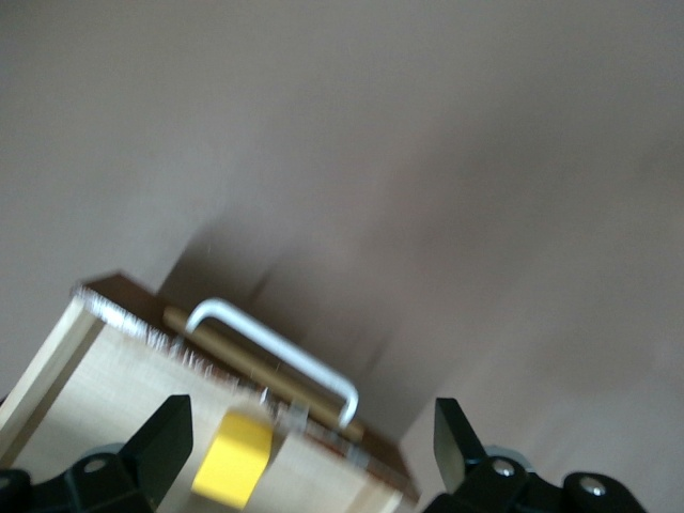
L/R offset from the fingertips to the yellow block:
Left 0.082 m.
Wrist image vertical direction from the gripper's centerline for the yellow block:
Down.
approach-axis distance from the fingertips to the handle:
0.189 m.
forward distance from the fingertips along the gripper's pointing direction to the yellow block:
0.180 m.
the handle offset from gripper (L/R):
Left 0.095 m.
